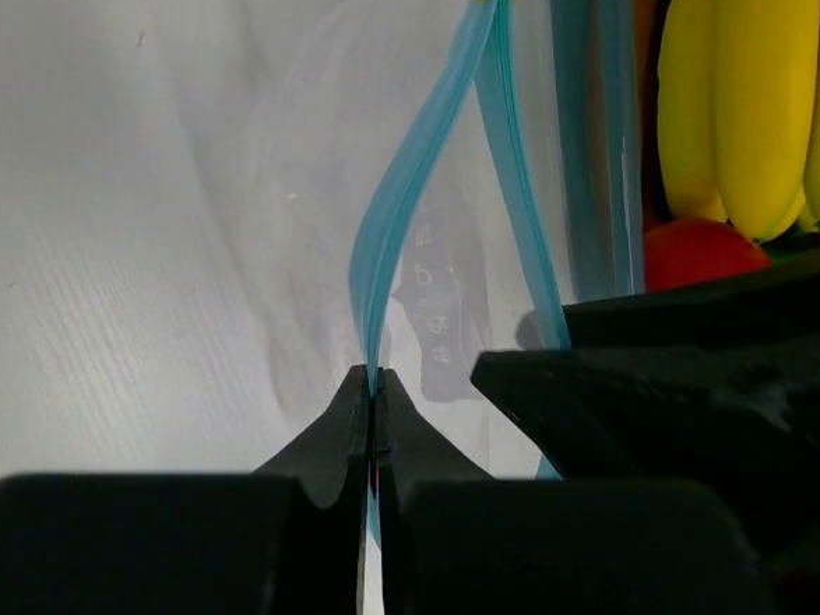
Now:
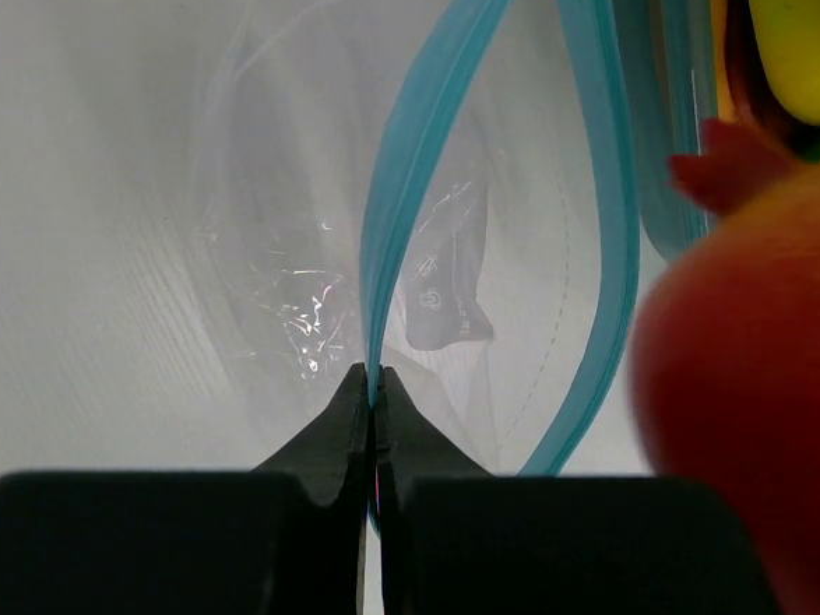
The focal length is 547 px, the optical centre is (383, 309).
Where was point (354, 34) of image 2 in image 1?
[369, 149]
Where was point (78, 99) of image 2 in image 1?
[136, 188]
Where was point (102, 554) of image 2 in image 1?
on the gripper
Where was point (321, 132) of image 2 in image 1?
[338, 224]
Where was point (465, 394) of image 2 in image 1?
hidden
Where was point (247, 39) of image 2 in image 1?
[284, 148]
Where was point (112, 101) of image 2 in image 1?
[165, 191]
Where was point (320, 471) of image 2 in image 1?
on the gripper
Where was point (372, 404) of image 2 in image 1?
on the gripper
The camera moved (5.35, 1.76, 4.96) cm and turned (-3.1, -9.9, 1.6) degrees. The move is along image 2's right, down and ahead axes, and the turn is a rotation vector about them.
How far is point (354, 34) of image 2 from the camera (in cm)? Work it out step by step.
Same point in image 1: (369, 149)
Lens distortion: small
Corrected for the turn = (369, 149) rotated by (3.1, 9.9, -1.6) degrees = (460, 114)
Shift in x = 460 - 354 = 106 px
Pixels from centre = 460 - 383 = 77 px
Depth = (focal length * move right - pixels from centre * move ahead) / shift = (547 * 5.35 - 77 * 4.96) / 106 = (2926.45 - 381.92) / 106 = 2544.53 / 106 = 24.0 cm
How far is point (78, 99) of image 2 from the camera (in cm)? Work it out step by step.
Same point in image 1: (136, 188)
Lens distortion: small
Corrected for the turn = (136, 188) rotated by (3.1, 9.9, -1.6) degrees = (237, 170)
Shift in x = 237 - 78 = 159 px
Pixels from centre = 237 - 383 = -146 px
Depth = (focal length * move right - pixels from centre * move ahead) / shift = (547 * 5.35 - (-146) * 4.96) / 159 = (2926.45 - (-724.16)) / 159 = 3650.61 / 159 = 23.0 cm
